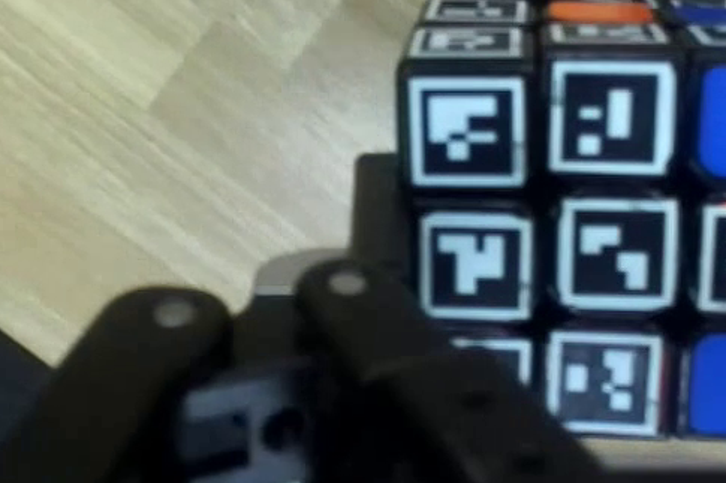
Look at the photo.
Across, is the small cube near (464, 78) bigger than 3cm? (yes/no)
No
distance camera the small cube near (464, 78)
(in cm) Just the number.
13.8
